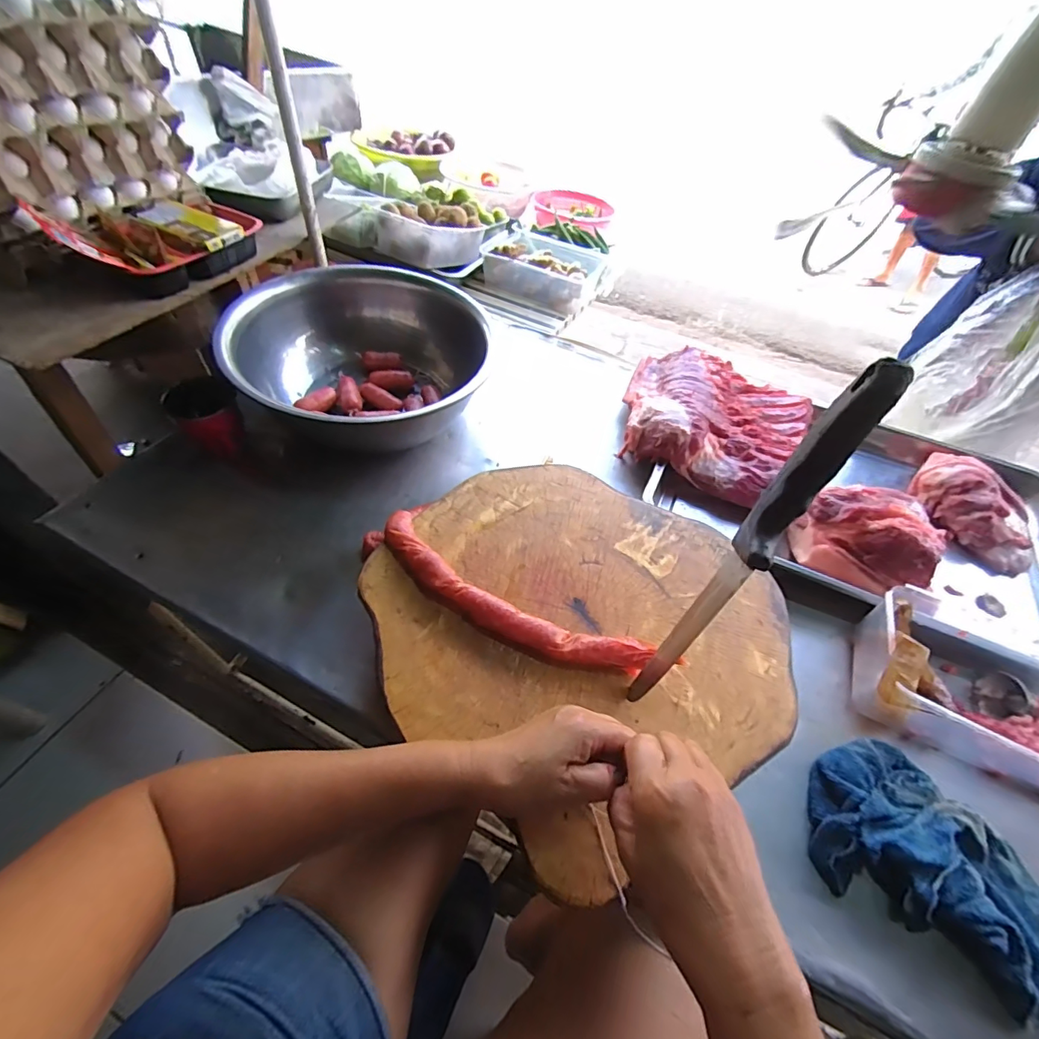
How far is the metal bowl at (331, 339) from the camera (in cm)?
71.1
